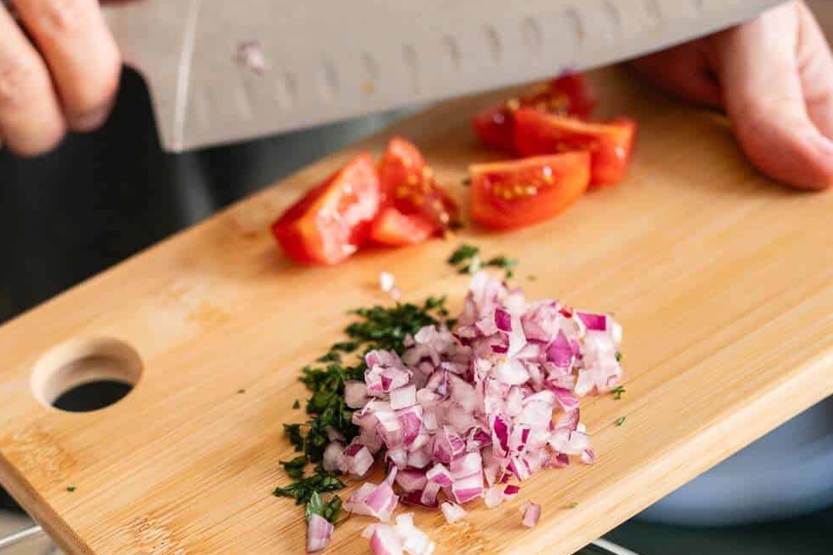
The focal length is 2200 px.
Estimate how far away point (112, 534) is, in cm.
54.8
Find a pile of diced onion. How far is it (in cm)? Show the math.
Location: (469, 414)
Edge pixels: (307, 546), (606, 315)
Span in pixels = √((606 - 307)² + (546 - 315)²) = 378 px
Actual span ≈ 9.3 cm
Distance from the camera = focal length · actual span / span in pixels = 2200 · 9.3 / 378 = 54.1 cm
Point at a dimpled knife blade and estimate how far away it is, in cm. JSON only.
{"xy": [443, 15], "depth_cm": 63.5}
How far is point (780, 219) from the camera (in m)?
0.614
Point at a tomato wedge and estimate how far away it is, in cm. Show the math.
Location: (538, 99)
Edge pixels: (476, 134), (590, 86)
Span in pixels = √((590 - 476)² + (134 - 86)²) = 124 px
Actual span ≈ 3.8 cm
Distance from the camera = focal length · actual span / span in pixels = 2200 · 3.8 / 124 = 67.4 cm
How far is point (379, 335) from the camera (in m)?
0.591
